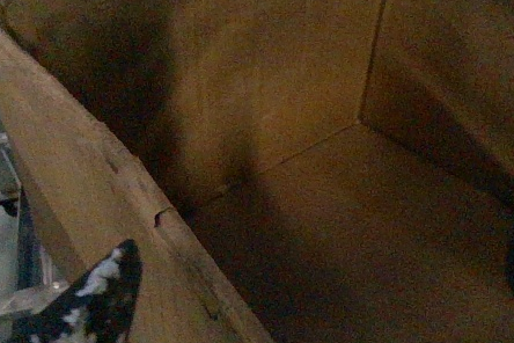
Query: Please say whether the box at pixel <351, 117> lies to the right of the robot's hand. Return a boolean.
Result: True
Query: By how much should the gripper move forward to bring its tips level with the box at pixel <351, 117>? Use inches.
Result: I'd say 13.6 in.
